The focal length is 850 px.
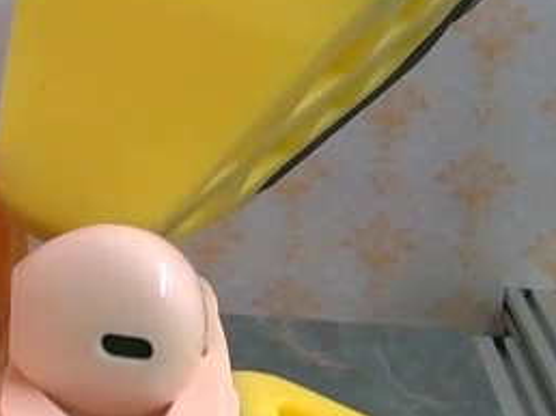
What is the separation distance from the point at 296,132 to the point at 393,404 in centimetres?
54.3

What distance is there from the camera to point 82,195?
7.2 cm

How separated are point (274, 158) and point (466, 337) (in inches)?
24.37

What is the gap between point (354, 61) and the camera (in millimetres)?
80

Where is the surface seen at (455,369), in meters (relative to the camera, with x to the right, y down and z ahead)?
(0.121, 0.112, 0.650)

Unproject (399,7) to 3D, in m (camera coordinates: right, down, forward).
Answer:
(0.011, -0.018, 0.076)

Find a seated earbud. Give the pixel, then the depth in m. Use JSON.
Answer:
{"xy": [102, 335], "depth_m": 0.063}

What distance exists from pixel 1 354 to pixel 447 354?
24.22 inches

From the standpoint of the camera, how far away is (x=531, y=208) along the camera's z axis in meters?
0.725

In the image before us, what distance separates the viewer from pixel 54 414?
2.43 inches

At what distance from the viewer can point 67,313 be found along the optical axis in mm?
63

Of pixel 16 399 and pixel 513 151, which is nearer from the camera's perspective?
pixel 16 399

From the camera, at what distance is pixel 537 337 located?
0.695 metres

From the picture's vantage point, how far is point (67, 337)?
0.206ft

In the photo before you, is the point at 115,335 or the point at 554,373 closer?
the point at 115,335

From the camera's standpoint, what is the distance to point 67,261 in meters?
0.064

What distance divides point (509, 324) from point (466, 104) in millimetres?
185

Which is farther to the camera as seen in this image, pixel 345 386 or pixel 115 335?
pixel 345 386
